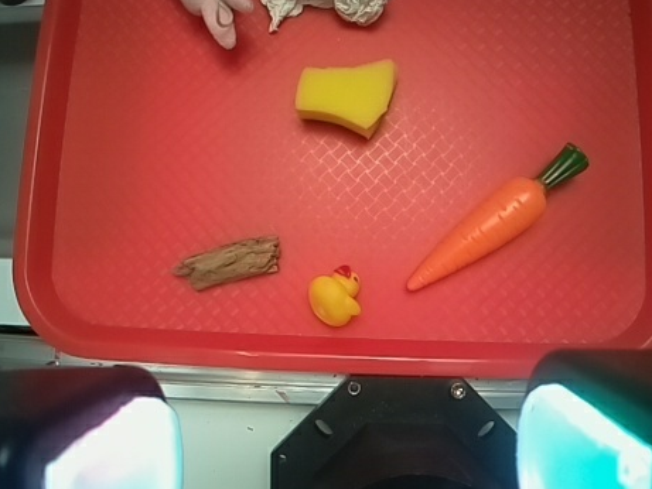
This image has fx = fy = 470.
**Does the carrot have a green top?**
Yes, it does.

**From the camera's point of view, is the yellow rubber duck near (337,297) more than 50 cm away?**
No.

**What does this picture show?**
It shows a red tray holding several small objects, including a toy carrot, a yellow rubber duck, a yellow sponge-like piece and a rough brown piece, with gripper parts at the bottom edge.

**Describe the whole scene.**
A red textured tray is seen from above with a few small items spread across it, such as an orange carrot, a little yellow duck, a yellow foam-like block and a wrinkled brown piece. At the top edge, a pink soft-looking item and some crumpled pale material are partly cut off. Dark gripper parts with bright, glowing patches show along the bottom of the view.

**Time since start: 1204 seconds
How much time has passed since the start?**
1204 seconds have passed since the start.

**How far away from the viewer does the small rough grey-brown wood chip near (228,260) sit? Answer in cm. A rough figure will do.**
It's 30 cm away.

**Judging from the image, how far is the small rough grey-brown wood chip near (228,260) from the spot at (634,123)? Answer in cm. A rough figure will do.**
About 28 cm, straight-line.

